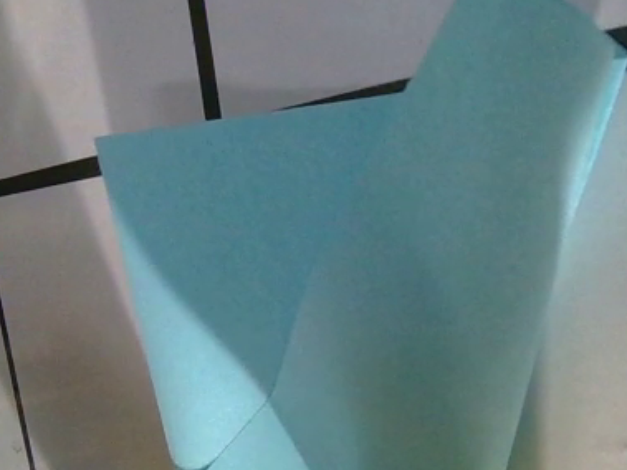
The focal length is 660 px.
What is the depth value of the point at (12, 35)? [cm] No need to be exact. 15 centimeters
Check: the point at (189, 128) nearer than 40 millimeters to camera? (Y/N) N
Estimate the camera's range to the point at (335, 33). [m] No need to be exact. 0.08 meters
